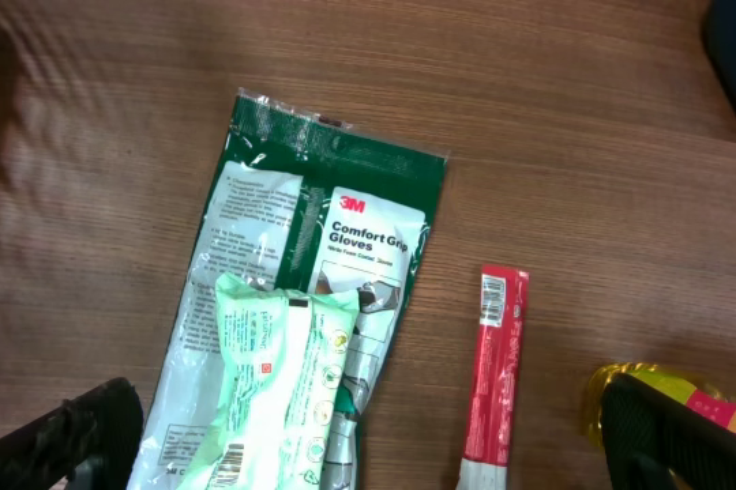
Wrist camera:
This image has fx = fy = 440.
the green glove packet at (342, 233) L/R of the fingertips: Left
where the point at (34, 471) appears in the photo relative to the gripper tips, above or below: Below
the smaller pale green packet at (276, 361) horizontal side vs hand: Left
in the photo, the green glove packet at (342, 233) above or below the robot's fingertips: Above
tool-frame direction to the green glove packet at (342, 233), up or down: Down
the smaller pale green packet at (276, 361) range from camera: 23.5 centimeters
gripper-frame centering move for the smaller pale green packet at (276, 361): Left by 5.1 centimeters and down by 8.6 centimeters
